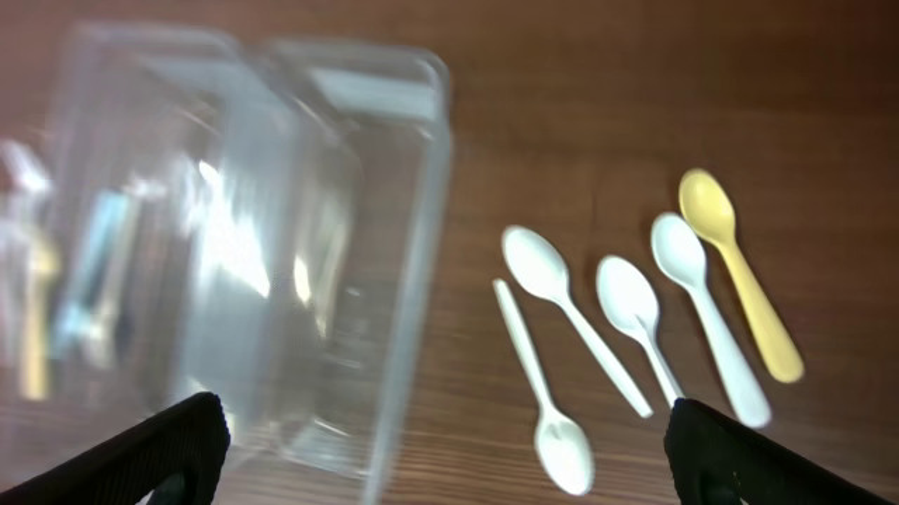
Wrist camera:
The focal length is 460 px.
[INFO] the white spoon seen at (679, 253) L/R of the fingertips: right
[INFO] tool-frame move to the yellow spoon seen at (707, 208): 191 mm right / 39 mm down / 246 mm forward
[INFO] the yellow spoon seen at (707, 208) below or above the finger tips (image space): above
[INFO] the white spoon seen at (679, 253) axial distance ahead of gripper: 233 mm
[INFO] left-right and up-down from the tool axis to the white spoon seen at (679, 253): 171 mm right / 69 mm down
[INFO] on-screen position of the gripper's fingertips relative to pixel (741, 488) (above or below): above
